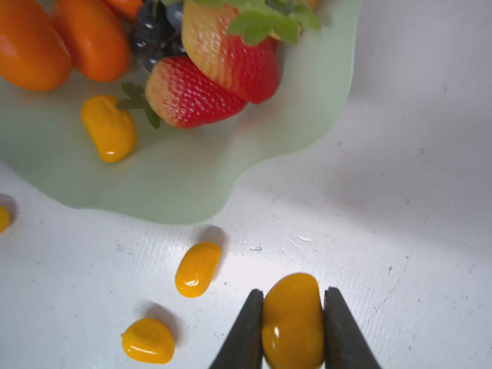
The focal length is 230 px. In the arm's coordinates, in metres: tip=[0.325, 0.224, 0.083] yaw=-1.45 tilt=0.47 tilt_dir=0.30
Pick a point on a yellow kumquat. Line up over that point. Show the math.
Yellow kumquat: at (292, 325)
Where the gripper would land: (283, 300)
Gap right in the picture ≈ 0.004 m
Gap up in the picture ≈ 0.001 m
Picture right, in the arm's axes = (cos(yaw), sin(yaw)) = (cos(-1.45), sin(-1.45)) = (0.121, -0.993)
Picture up, in the arm's axes = (-sin(yaw), cos(yaw)) = (0.993, 0.121)
Move = gap right × picture right + gap up × picture up = 0.004 × (0.121, -0.993) + 0.001 × (0.993, 0.121) = (0.001, -0.004) m
Goal = tip + move = (0.325, 0.224) + (0.001, -0.004) = (0.326, 0.220) m
Length of the move = √(0.001² + (-0.004)²) = 0.004 m
Lined up before moving (within 0.02 m)? 0.004 < 0.02, so yes
